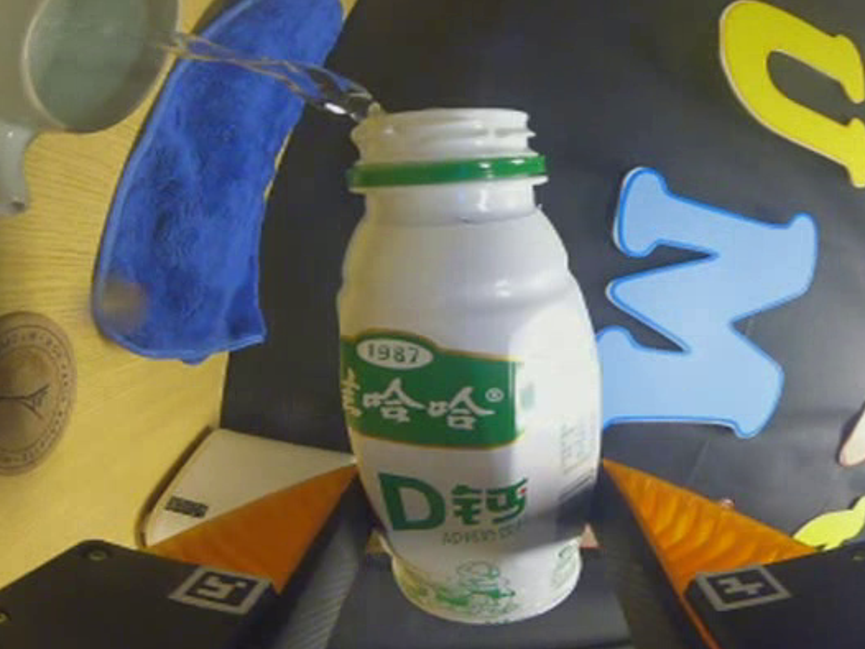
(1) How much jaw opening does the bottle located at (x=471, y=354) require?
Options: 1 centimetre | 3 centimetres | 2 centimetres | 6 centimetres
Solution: 6 centimetres
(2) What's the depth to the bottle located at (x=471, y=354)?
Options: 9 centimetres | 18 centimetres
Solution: 9 centimetres
